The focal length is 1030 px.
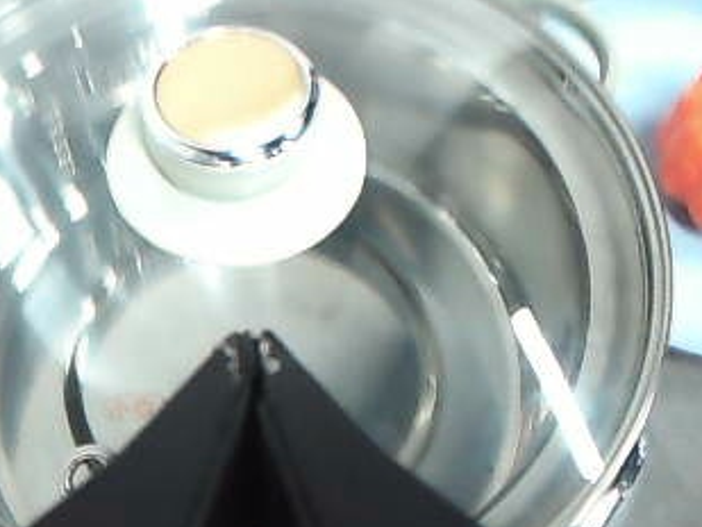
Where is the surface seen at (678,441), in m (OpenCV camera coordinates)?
(0.125, 0.067, 0.422)

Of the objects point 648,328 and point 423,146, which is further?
point 423,146

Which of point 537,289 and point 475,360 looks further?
point 475,360

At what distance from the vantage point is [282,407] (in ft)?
0.355

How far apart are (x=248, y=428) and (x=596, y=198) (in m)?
0.233

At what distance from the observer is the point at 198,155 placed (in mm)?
244

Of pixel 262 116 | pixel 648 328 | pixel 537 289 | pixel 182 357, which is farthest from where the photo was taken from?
pixel 182 357

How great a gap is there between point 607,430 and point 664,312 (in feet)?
0.131

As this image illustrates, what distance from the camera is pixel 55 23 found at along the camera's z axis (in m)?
0.339

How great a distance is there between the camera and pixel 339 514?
8.8cm

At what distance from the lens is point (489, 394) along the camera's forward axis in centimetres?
35.6

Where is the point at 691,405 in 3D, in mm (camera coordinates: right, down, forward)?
(133, 55, 430)

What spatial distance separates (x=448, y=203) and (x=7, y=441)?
173 mm

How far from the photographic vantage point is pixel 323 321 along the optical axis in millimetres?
405

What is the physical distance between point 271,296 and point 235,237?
0.462 feet

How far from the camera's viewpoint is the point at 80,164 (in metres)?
0.368

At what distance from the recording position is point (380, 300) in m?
0.407

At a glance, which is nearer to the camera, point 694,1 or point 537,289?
point 537,289

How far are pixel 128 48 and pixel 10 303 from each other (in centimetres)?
9.8

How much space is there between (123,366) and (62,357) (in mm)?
23

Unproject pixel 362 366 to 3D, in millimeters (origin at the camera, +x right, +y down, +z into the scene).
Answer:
(4, 39, 400)

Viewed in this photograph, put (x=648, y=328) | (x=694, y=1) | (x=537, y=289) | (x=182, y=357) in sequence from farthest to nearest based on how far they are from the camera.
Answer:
1. (x=694, y=1)
2. (x=182, y=357)
3. (x=537, y=289)
4. (x=648, y=328)

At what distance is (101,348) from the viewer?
380 mm
